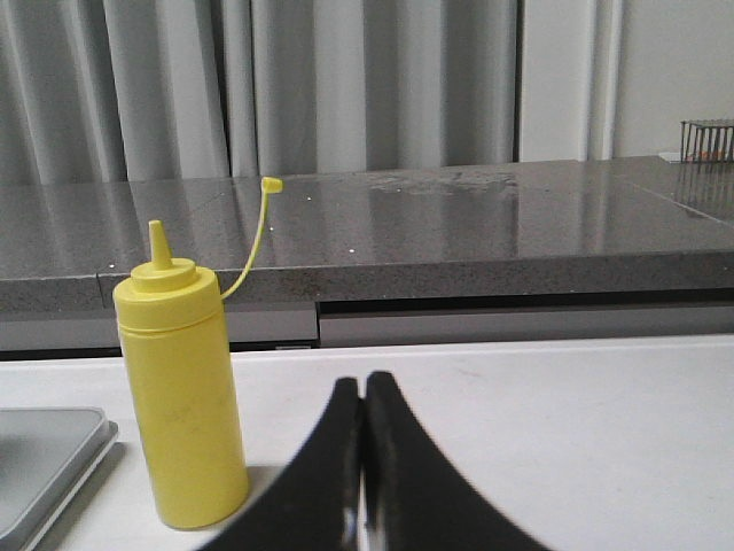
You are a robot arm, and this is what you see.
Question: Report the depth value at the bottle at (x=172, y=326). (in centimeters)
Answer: 33.2cm from the camera.

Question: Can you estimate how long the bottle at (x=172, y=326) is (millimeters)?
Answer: 203mm end to end.

